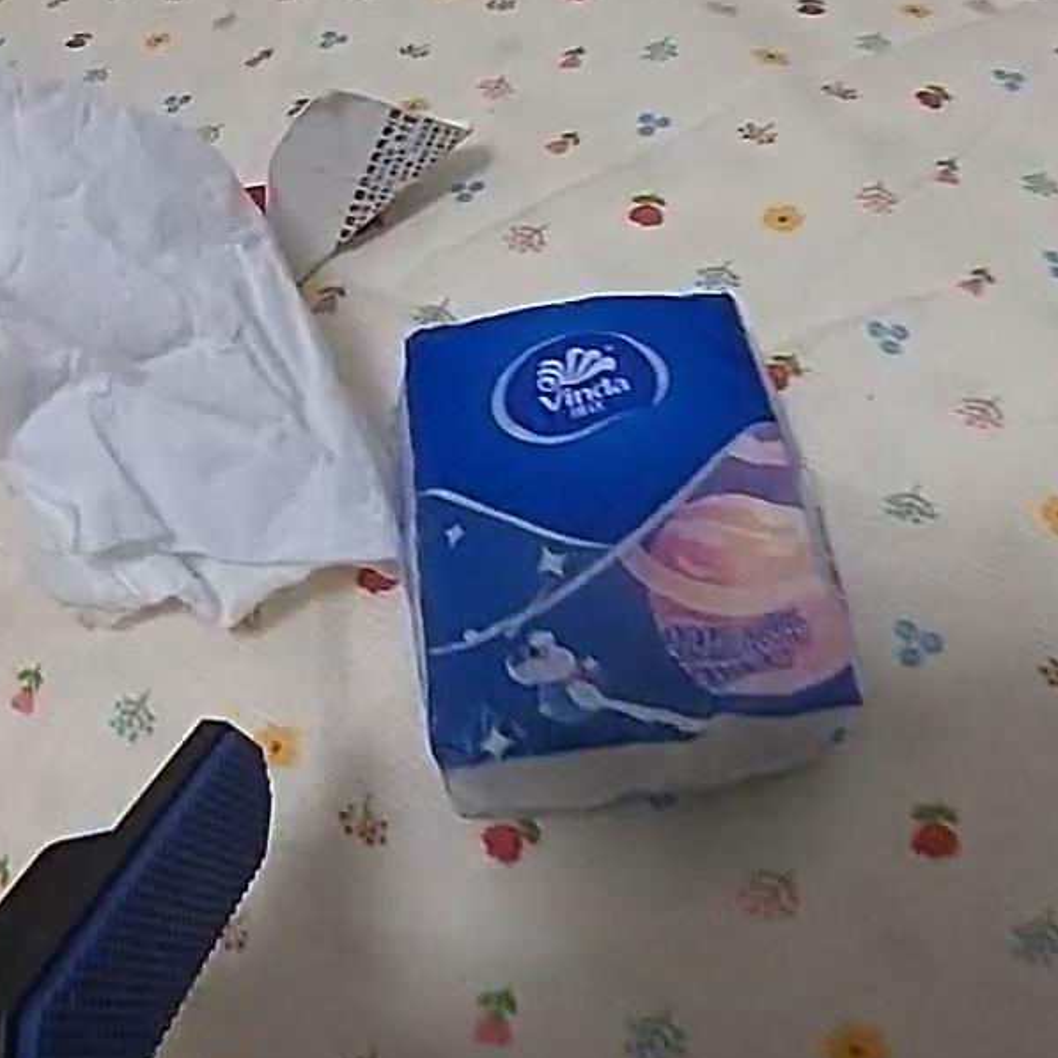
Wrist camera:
Would panning the wrist camera slightly left bring the torn silvery wrapper scrap located at (358,163) nearer the image centre? Yes.
Turn the image a quarter turn counterclockwise. Which of the torn silvery wrapper scrap located at (358,163) or the blue tissue pack located at (624,553) would then be further right? The blue tissue pack.
Would a robot that believes the torn silvery wrapper scrap located at (358,163) is further right than the crumpled white tissue located at (146,350) in this view be mistaken? No.
To swap the places of the crumpled white tissue located at (146,350) and the blue tissue pack located at (624,553), which way in the image must the crumpled white tissue located at (146,350) move, right or left? Right.
If this photo were turned upside down, which would then appear higher in it: the torn silvery wrapper scrap located at (358,163) or the crumpled white tissue located at (146,350)? The crumpled white tissue.
